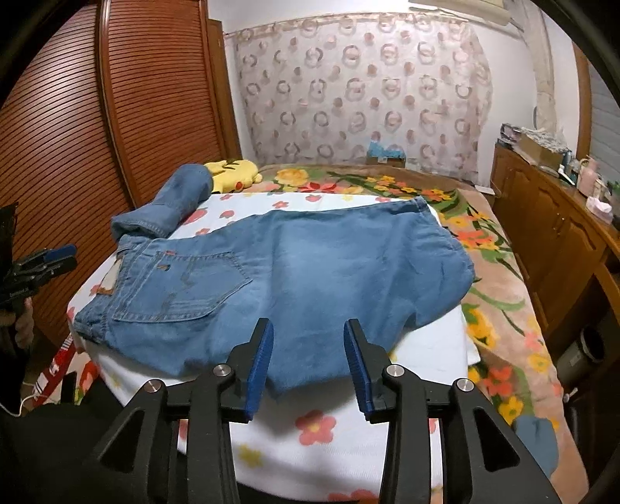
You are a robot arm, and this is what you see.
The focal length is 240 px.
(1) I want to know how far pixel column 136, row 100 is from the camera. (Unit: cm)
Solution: 64.0cm from the camera.
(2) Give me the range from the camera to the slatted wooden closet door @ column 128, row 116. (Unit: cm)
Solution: Somewhere near 63.5cm.
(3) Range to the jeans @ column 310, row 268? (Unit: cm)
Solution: It's about 25.9cm away.
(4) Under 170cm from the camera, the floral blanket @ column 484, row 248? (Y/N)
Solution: Y
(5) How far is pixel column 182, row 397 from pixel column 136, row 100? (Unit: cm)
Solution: Looks like 116.2cm.
